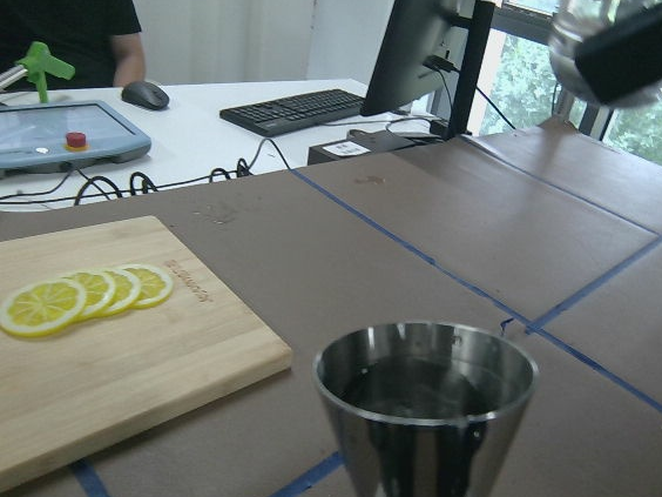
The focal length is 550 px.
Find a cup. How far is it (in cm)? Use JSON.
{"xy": [426, 400], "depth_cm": 13.9}
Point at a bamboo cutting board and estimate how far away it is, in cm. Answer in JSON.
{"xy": [82, 388], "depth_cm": 35.1}
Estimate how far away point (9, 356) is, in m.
0.36
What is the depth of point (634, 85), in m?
0.18
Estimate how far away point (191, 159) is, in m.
0.97
